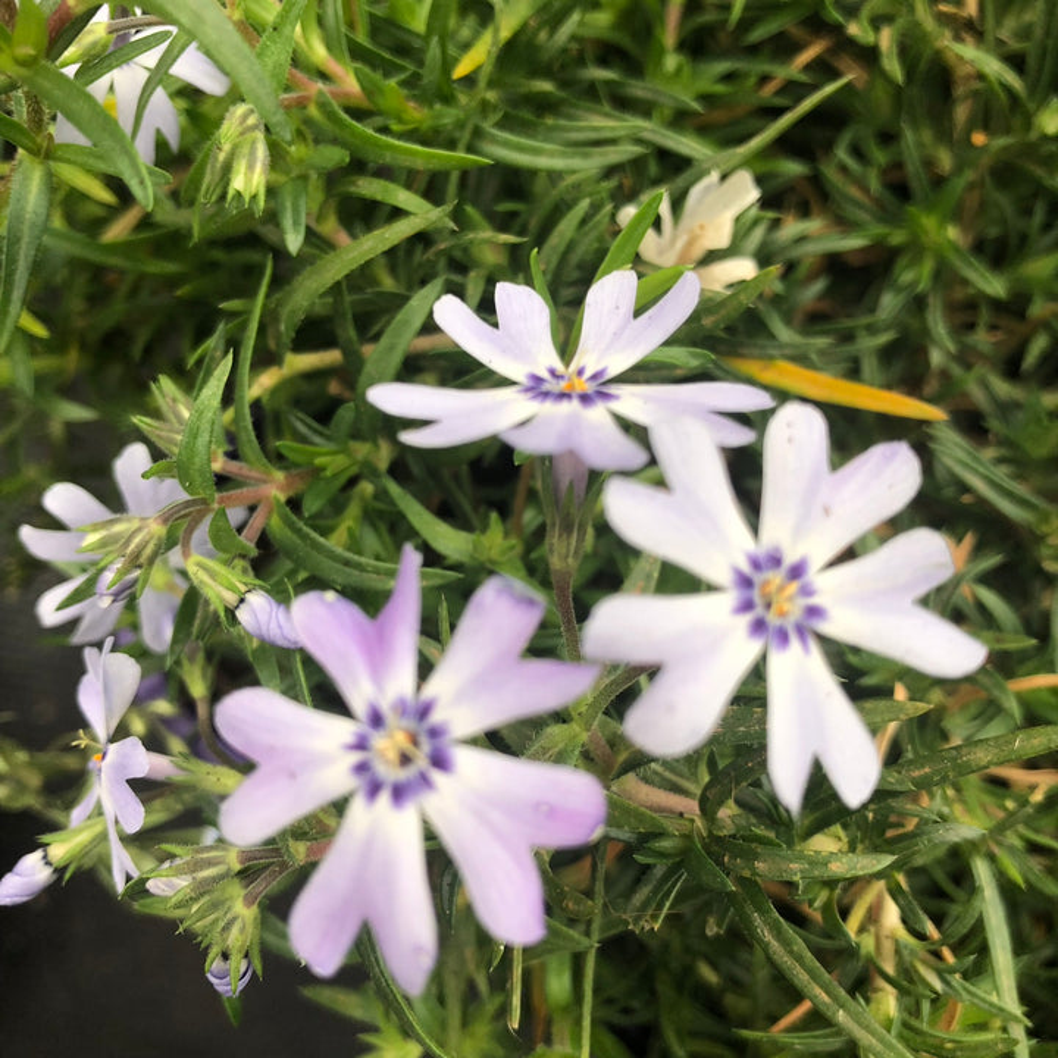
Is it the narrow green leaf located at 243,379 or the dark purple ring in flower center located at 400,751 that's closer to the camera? That's the dark purple ring in flower center.
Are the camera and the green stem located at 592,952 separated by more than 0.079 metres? yes
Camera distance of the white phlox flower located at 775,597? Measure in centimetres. Looks like 7.3 centimetres.
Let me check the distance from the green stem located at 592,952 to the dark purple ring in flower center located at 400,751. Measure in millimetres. Roughly 38 millimetres.
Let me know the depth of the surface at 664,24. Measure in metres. The camera is 0.124 metres from the surface at 664,24.
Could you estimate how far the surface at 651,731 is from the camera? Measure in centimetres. It's roughly 6.6 centimetres from the lens.
